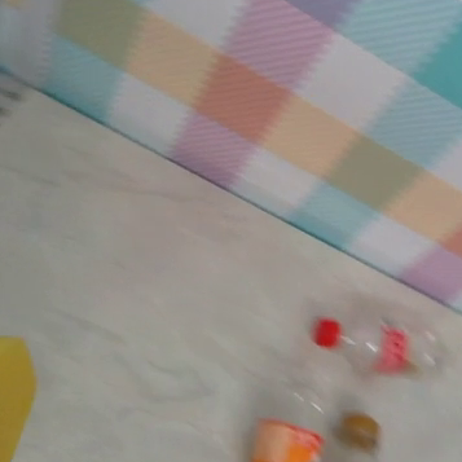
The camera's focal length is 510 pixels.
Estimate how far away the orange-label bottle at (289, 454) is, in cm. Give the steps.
Actual size ≈ 5.7 cm
Endpoints: (255, 447), (319, 461)
Apparent size = sqrt((319 - 255)^2 + (461 - 447)^2) = 66 px
Depth = focal length * actual size / apparent size = 510 * 5.7 / 66 = 44.0 cm
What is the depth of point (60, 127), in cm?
58.3
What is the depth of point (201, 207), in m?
0.609
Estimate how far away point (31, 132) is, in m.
0.562
